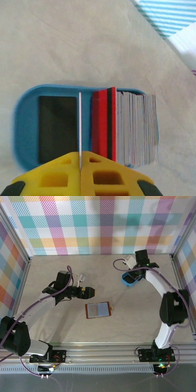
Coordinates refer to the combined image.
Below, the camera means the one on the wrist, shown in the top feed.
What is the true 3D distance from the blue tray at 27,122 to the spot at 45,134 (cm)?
I'd say 2.7 cm.
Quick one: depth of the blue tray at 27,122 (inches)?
Approximately 8.5 in.
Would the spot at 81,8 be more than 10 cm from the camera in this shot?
yes
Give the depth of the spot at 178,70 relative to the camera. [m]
Somewhere near 0.362 m.
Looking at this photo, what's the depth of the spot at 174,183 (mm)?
The spot at 174,183 sits about 317 mm away.
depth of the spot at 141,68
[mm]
Looks like 319 mm.
